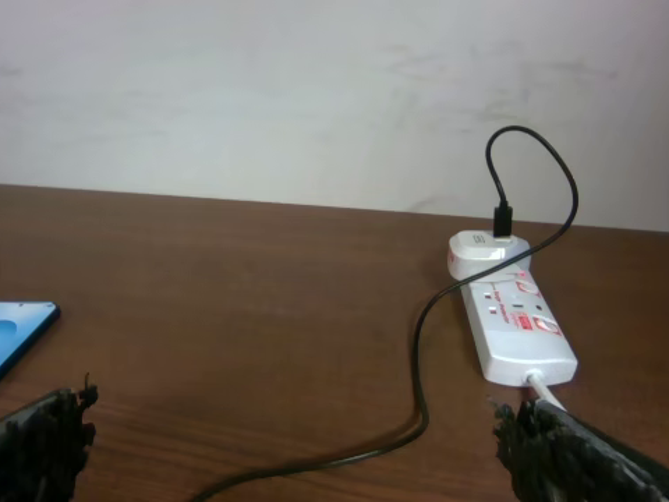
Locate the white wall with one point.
(276,96)
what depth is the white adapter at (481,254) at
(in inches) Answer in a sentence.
The distance from the camera to the white adapter at (481,254) comes out to 16.7 inches.
